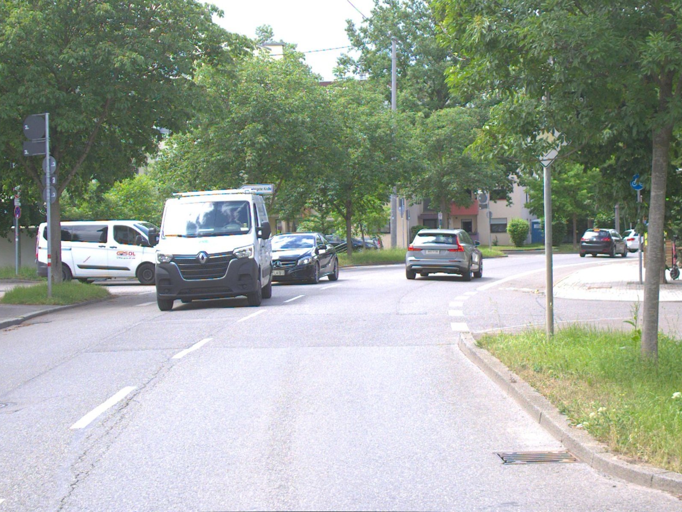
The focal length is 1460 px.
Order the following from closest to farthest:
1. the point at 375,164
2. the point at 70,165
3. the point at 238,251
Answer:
the point at 238,251, the point at 70,165, the point at 375,164

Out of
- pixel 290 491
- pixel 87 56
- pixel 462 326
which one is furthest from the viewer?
pixel 87 56

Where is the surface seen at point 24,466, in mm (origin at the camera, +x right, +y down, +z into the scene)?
(-2016, 1330, 9262)

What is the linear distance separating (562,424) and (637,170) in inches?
1126

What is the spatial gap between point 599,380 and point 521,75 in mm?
3048

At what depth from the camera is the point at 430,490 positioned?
8.52 m

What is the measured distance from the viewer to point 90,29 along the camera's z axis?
3697 centimetres

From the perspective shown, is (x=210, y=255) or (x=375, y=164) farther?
(x=375, y=164)

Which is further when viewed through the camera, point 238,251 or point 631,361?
point 238,251

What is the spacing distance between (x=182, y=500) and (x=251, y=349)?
34.8 ft

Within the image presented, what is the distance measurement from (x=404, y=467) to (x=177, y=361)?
7911 mm

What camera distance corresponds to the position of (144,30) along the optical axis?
34.2 m

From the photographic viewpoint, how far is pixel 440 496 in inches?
327

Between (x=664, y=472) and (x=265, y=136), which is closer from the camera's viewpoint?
(x=664, y=472)

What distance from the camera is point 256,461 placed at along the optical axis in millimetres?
9591

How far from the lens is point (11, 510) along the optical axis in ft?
25.4

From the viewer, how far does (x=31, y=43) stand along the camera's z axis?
33.0m

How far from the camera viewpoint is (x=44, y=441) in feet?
34.3

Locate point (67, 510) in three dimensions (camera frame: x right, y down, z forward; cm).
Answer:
(-146, 135, 780)

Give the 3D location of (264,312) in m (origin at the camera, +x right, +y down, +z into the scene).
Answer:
(-1.35, 1.00, 25.77)

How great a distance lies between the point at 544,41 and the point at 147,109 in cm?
2527

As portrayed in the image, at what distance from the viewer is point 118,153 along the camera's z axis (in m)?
37.6

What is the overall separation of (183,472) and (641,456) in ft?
9.24
